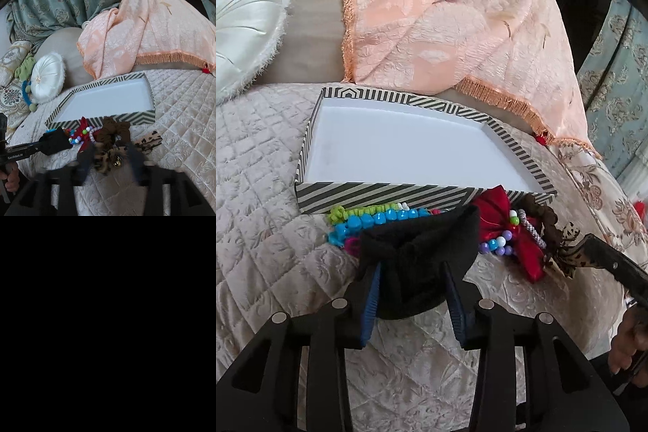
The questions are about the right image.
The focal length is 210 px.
1. Is the striped box near [380, 196] nearer than 36 cm to the camera or not? (Y/N)
Y
2. Distance of the peach fringed blanket near [447, 50] from camera < 85 cm? (Y/N)
Y
3. What distance is the red bow near [510, 226] from the camera at, in centimeters? Just the number.
18.2
4. i need the depth for the surface at [498, 202]
[centimeters] Just the number.
18.7
5. Camera-wise, the surface at [374, 136] or the surface at [572, 146], which is closer?
surface at [374, 136]
6. am i right that the surface at [525, 225] is further from camera than the surface at [474, 227]
(Y/N)
Y
